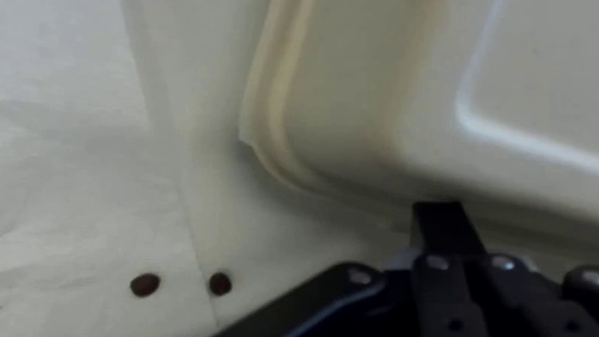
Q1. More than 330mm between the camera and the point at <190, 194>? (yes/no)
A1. no

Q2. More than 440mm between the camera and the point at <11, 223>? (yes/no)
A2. no

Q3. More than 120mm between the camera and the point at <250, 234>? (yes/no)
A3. yes

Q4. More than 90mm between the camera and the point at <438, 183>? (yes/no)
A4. yes

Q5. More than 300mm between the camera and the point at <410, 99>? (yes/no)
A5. no

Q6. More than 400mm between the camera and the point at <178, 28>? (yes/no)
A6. no

